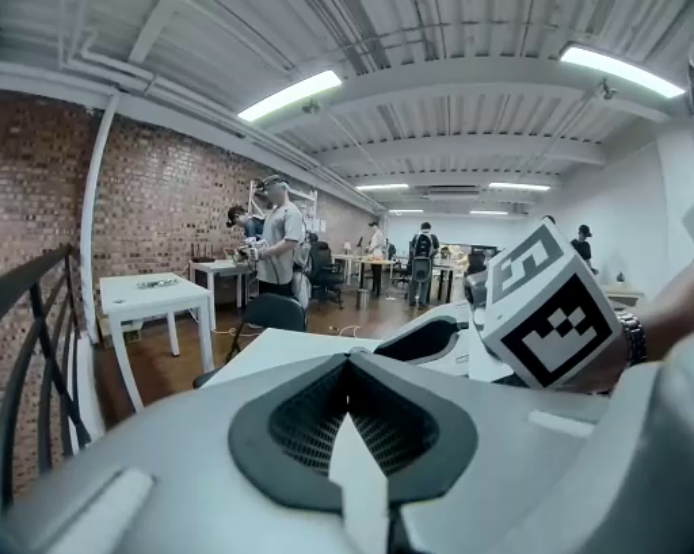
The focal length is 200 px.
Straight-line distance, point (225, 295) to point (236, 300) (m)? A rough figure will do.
0.19 m
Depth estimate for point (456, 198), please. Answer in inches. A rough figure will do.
175 in
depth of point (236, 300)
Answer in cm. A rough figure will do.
293 cm
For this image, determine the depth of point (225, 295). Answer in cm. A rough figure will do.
279 cm
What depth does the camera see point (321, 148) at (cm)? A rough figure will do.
358 cm
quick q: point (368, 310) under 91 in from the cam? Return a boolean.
False
